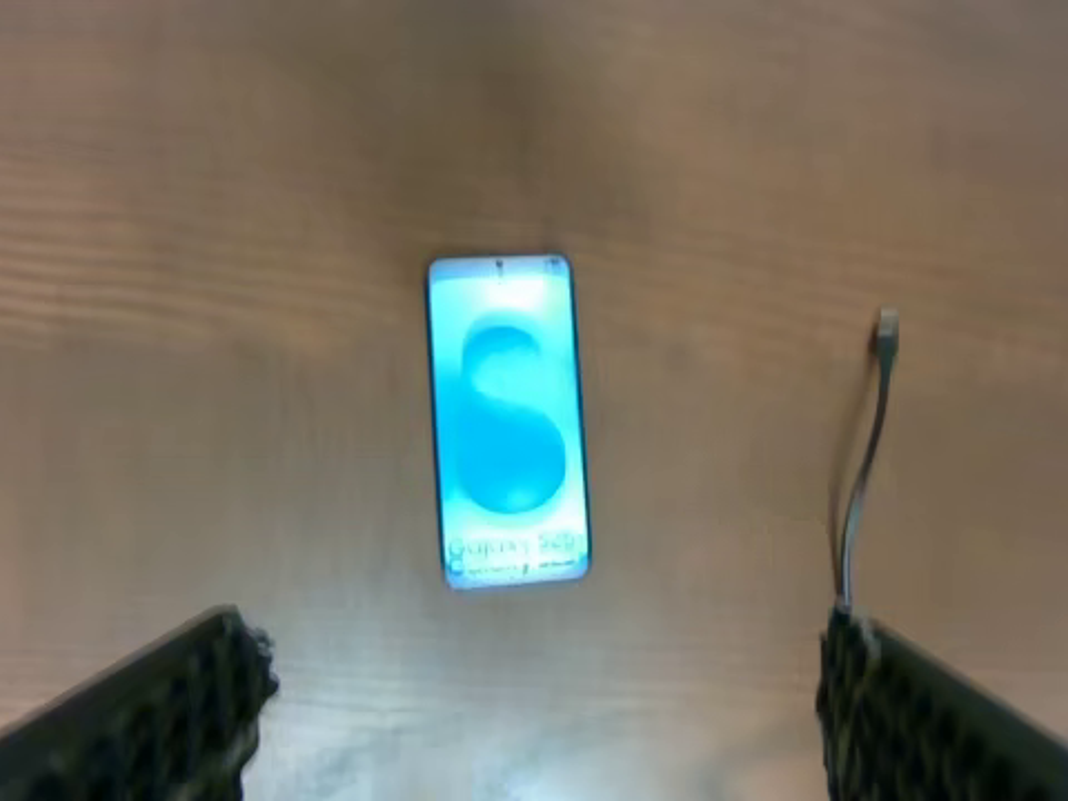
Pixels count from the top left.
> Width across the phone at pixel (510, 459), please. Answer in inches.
~2.9 inches.
